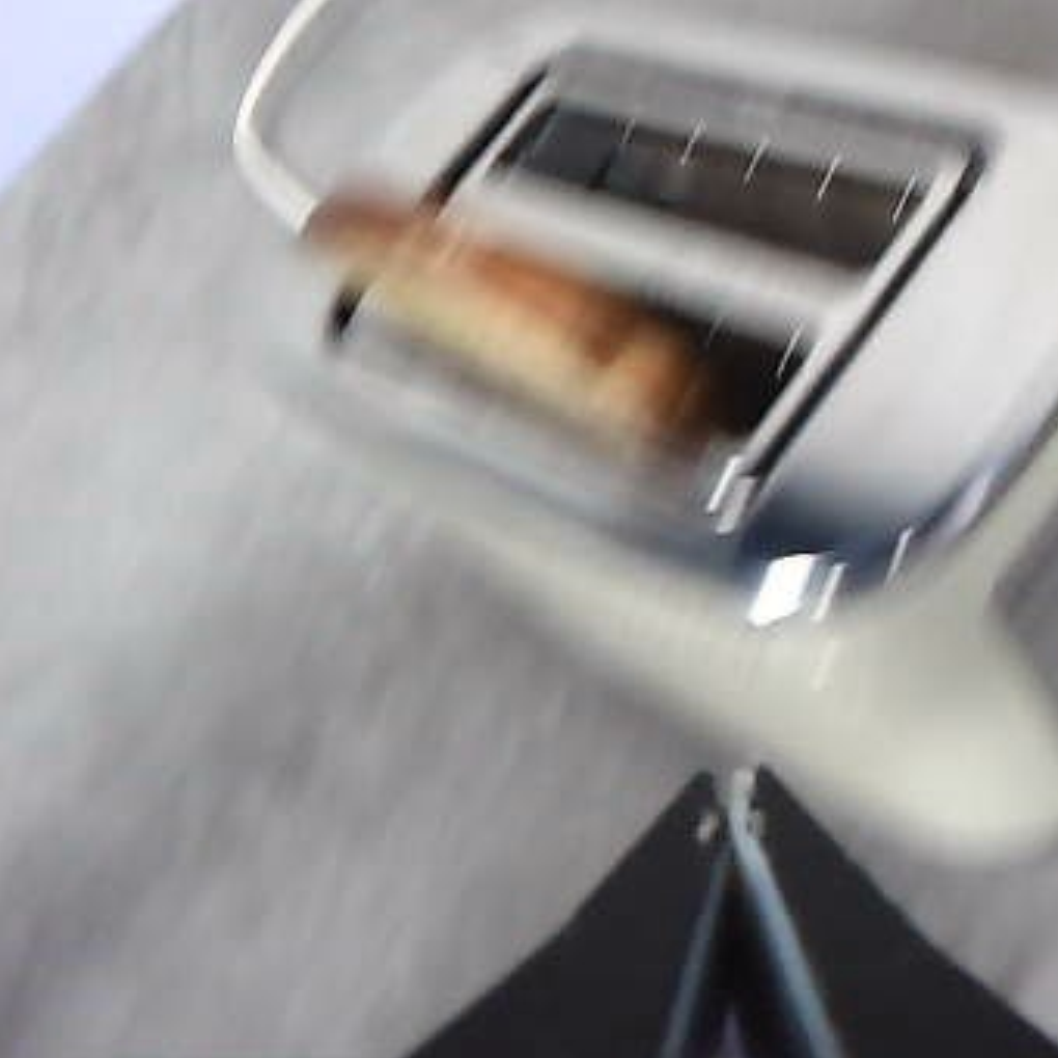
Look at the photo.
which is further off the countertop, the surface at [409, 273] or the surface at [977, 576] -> the surface at [409, 273]
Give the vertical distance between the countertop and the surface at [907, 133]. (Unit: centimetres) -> around 17.7 centimeters
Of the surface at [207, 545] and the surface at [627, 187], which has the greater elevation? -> the surface at [627, 187]
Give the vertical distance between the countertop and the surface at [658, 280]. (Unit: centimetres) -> around 17.8 centimeters
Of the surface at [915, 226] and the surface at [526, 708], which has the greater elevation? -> the surface at [915, 226]
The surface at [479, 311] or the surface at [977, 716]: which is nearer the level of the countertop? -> the surface at [977, 716]
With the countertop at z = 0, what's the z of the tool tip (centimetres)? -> around 30.1 centimeters
